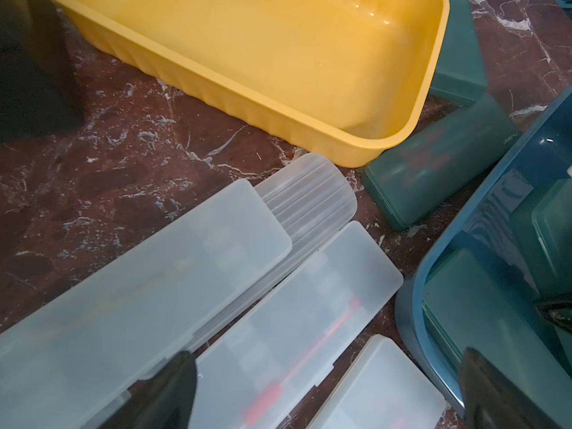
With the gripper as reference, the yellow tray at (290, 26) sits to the left.
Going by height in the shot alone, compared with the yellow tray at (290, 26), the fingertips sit lower.
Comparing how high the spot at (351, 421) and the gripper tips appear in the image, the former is lower.
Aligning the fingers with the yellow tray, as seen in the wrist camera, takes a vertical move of 9.6 centimeters up.
